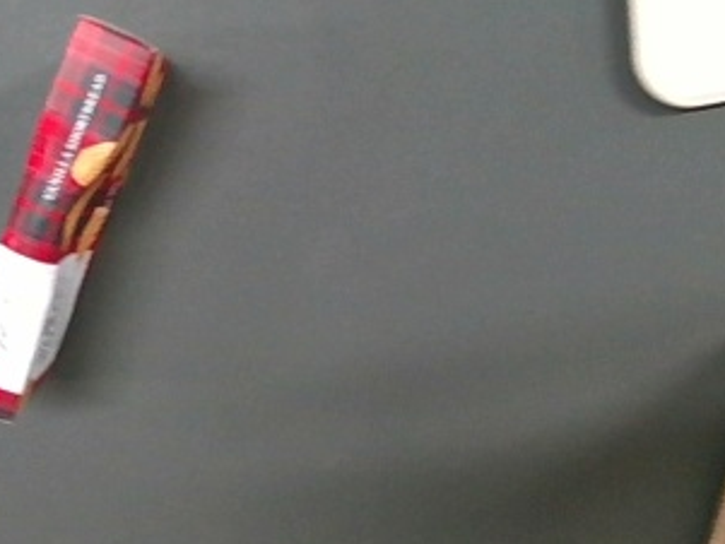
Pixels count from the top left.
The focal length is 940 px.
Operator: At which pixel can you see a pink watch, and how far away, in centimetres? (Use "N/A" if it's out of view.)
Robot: N/A
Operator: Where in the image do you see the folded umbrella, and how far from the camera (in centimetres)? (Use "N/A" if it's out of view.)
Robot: N/A
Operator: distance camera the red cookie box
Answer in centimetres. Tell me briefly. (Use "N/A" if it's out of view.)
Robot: Close to 45.3 centimeters.
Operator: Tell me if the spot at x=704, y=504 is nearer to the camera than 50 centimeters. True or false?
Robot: False
